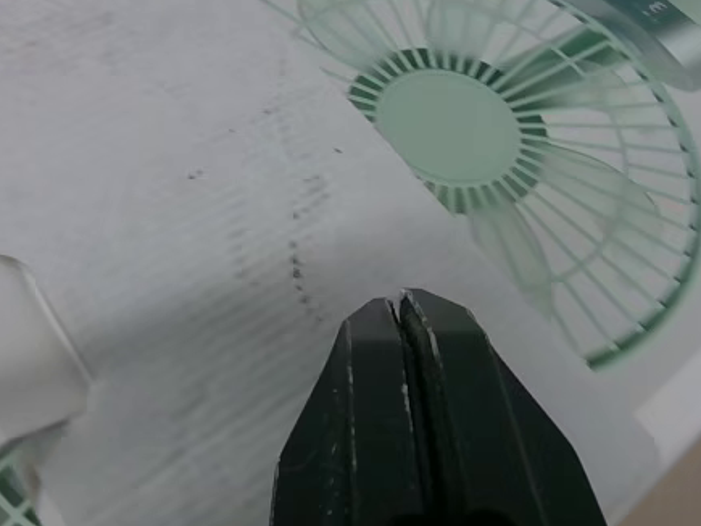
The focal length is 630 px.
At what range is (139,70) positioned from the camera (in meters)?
0.118

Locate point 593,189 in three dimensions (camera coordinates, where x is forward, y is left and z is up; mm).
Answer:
(122, -47, 14)

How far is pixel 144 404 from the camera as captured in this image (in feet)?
0.291

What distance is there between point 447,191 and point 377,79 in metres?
0.030

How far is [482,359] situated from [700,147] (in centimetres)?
8.2

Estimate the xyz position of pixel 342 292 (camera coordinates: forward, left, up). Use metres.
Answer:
(0.101, 0.001, -0.005)

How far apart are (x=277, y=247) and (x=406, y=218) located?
0.023 meters

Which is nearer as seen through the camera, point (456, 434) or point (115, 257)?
point (456, 434)

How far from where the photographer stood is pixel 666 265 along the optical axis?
0.114 metres

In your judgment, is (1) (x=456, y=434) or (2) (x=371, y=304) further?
(2) (x=371, y=304)

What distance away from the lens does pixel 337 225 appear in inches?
4.21

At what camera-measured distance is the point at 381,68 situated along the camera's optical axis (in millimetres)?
131

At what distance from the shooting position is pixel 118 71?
4.62 inches

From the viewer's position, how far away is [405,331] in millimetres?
93

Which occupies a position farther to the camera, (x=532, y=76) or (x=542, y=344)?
(x=532, y=76)

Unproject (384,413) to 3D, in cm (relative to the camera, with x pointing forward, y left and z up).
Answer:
(7.2, -0.4, -1.7)

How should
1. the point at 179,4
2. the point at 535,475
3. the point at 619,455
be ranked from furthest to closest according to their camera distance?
1. the point at 179,4
2. the point at 619,455
3. the point at 535,475

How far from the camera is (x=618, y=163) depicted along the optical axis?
0.410 ft

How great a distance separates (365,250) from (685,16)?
0.348 feet

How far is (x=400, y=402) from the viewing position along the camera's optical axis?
0.242ft

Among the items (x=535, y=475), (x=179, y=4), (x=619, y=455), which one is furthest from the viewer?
(x=179, y=4)

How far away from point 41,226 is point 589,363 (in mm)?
91
